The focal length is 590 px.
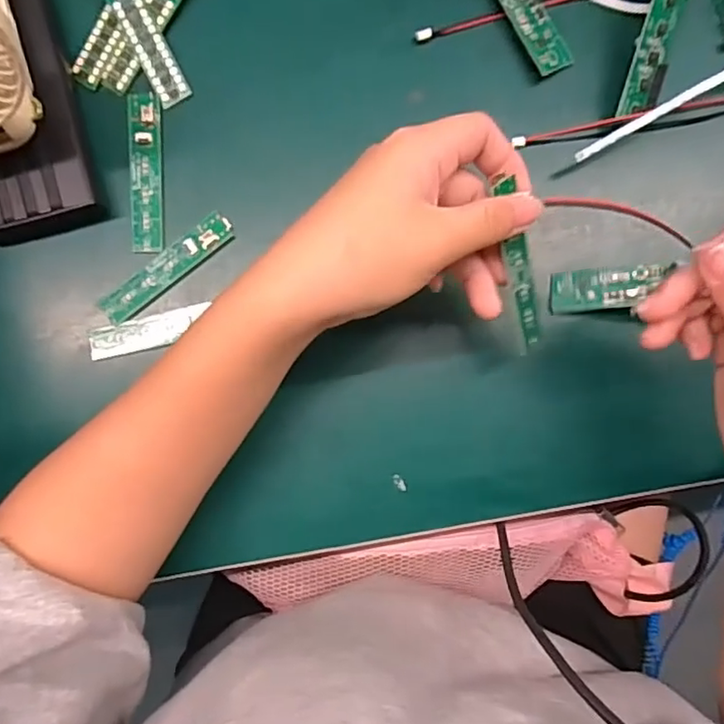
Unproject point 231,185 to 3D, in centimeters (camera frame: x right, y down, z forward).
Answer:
(-7.4, -9.7, 33.7)

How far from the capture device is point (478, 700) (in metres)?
0.263

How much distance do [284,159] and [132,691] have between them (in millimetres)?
281

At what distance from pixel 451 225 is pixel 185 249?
157 mm

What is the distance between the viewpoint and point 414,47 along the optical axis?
0.340 metres

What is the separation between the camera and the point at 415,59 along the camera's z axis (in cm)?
33.9

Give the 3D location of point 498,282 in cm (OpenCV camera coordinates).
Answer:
(6.2, -3.5, 28.1)

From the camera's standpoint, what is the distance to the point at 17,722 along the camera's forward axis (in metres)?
0.181

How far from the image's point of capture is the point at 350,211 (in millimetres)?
231

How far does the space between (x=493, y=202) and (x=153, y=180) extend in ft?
0.622

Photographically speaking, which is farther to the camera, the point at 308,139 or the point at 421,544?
the point at 421,544

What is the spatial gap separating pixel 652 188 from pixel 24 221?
0.341 meters

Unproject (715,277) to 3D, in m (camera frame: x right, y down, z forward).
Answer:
(0.136, -0.031, 0.242)

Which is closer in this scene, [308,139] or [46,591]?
[46,591]

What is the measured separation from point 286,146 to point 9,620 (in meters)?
0.271

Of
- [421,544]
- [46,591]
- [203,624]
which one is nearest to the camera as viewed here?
[46,591]

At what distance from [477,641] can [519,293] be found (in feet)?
0.648

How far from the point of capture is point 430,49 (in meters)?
0.339

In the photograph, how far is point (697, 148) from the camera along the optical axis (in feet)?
1.160

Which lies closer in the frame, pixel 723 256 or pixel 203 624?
pixel 723 256

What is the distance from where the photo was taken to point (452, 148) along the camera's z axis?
24.7 cm

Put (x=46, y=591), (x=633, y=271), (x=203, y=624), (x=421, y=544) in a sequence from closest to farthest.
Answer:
(x=46, y=591), (x=633, y=271), (x=421, y=544), (x=203, y=624)

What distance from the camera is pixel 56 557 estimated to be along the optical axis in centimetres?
23.5
